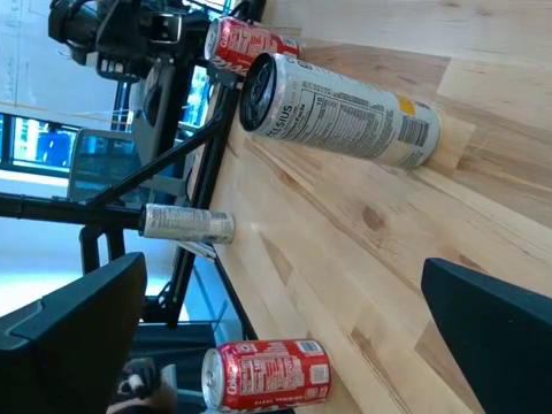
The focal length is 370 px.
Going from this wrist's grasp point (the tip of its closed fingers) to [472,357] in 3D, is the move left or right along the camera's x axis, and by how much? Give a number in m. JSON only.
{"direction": "right", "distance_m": 0.042}

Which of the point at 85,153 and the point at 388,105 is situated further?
the point at 85,153

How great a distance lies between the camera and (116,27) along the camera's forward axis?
0.46m

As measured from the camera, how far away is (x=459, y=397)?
27.0cm

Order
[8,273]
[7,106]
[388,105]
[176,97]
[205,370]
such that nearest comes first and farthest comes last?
[388,105] < [205,370] < [176,97] < [7,106] < [8,273]

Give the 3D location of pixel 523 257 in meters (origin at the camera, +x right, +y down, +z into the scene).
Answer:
(0.158, 0.032, 0.245)

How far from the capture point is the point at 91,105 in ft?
8.91

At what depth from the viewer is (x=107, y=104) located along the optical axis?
2752 mm

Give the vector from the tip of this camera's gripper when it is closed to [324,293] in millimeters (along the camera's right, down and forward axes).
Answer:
(49, 78, 309)

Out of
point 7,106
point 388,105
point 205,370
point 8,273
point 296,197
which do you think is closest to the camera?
point 388,105

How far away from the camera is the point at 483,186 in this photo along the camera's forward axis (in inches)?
10.79

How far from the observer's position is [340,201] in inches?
16.29

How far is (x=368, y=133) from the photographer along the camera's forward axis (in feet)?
0.91

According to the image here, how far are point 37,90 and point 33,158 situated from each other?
0.65 m

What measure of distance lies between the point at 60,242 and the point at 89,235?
2.82 m

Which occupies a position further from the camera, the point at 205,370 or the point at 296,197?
the point at 296,197

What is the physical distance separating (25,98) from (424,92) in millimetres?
3022

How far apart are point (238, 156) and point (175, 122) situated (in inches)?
19.75

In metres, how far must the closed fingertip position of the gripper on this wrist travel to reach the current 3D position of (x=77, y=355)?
0.06

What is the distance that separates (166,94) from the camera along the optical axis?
1.07m

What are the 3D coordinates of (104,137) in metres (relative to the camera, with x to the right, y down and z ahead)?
(-1.229, -0.497, 2.584)

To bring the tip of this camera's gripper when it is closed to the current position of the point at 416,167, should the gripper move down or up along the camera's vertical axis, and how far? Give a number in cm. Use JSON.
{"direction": "up", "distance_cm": 5.3}

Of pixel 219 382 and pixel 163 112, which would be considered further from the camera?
pixel 163 112

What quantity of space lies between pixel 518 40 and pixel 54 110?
306.0 centimetres

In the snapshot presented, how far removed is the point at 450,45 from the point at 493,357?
0.30 meters

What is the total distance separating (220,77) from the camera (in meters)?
0.71

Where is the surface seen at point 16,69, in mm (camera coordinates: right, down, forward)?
(-1795, -951, 2456)
